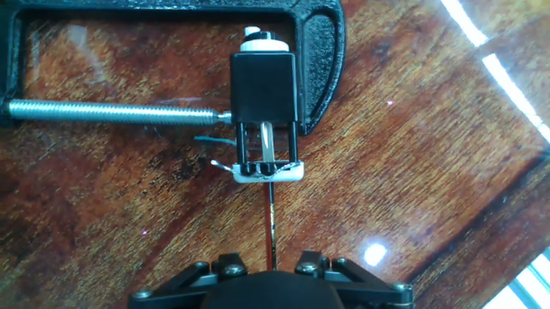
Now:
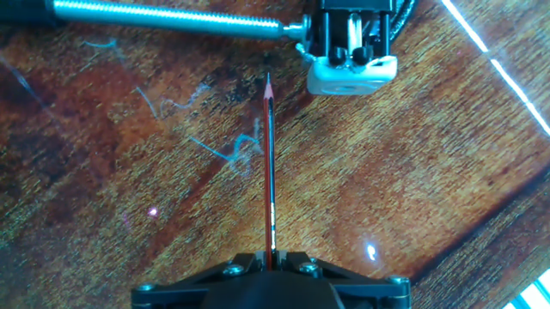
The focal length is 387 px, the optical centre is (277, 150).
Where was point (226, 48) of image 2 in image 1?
[170, 132]
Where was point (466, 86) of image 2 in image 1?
[389, 156]
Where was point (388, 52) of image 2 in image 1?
[296, 157]
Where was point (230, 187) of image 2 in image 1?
[180, 258]
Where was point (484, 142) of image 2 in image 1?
[408, 206]
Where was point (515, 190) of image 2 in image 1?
[438, 248]
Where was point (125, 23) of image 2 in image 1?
[75, 120]
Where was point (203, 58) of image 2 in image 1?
[149, 142]
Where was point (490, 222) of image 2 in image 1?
[416, 278]
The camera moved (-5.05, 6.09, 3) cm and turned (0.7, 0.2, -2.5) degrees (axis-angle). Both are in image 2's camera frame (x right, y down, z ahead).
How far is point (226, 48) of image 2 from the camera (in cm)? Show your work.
Same point in image 1: (170, 132)
Lens distortion: small
Without the rotation = (170, 132) rotated by (-0.7, -0.2, 2.5) degrees = (169, 132)
Disparity in y = 132 - 48 = 84 px
Pixels from centre = 132 - 150 = -18 px
Depth = (focal length * move down - pixels from centre * move ahead) / disparity = (387 * 6.09 - (-18) * 3) / 84 = (2356.83 - (-54)) / 84 = 2410.83 / 84 = 28.7 cm
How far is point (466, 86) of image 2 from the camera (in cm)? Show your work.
Same point in image 1: (389, 156)
Lens distortion: small
Without the rotation = (389, 156) rotated by (-0.7, -0.2, 2.5) degrees = (387, 166)
Disparity in y = 166 - 86 = 80 px
Pixels from centre = 166 - 150 = 16 px
Depth = (focal length * move down - pixels from centre * move ahead) / disparity = (387 * 6.09 - 16 * 3) / 80 = (2356.83 - 48) / 80 = 2308.83 / 80 = 28.9 cm
